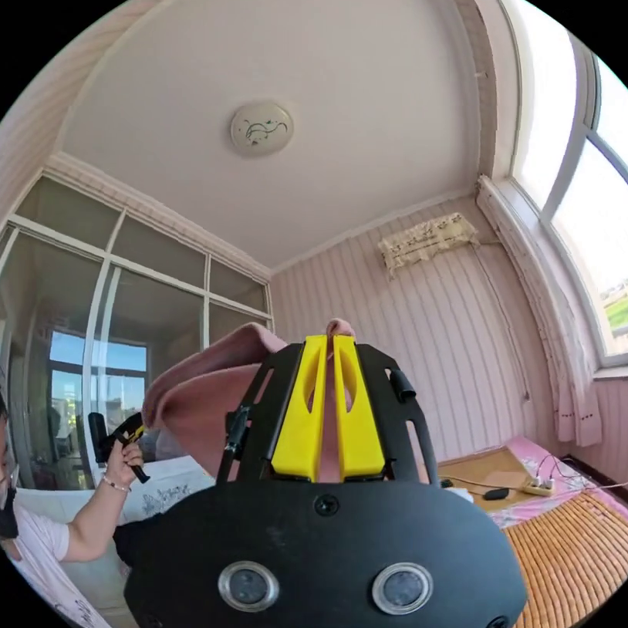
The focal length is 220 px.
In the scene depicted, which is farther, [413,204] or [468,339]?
[413,204]

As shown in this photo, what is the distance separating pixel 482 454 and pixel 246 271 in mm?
3179

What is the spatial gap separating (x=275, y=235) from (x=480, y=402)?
275.7 cm

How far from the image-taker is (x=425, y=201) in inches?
86.64

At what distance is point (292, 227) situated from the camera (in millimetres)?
2407

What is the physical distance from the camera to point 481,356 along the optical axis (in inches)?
61.64

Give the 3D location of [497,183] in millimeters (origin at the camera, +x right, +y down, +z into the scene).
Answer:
(1866, -1438, 1527)

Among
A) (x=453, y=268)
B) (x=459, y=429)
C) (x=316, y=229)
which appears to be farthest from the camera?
(x=316, y=229)

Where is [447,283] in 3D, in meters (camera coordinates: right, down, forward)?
(1.322, -0.329, 1.899)

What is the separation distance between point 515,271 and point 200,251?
3.287m

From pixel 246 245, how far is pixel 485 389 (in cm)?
297.7

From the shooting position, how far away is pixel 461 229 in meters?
1.826

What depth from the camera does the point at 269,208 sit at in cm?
210.7

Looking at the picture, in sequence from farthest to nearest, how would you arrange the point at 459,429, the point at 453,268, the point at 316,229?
the point at 316,229 → the point at 453,268 → the point at 459,429

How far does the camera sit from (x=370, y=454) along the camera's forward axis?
0.056 metres

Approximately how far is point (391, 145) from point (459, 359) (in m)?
2.034

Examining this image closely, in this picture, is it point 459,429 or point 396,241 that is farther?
point 396,241

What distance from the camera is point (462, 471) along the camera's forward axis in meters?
1.098

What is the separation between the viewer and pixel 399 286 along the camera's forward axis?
2134mm

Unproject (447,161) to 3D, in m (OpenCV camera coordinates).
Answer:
(1.325, -1.608, 1.659)

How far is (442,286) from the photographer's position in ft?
6.294

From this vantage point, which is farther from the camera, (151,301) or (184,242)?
(184,242)

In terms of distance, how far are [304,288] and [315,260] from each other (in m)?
0.410
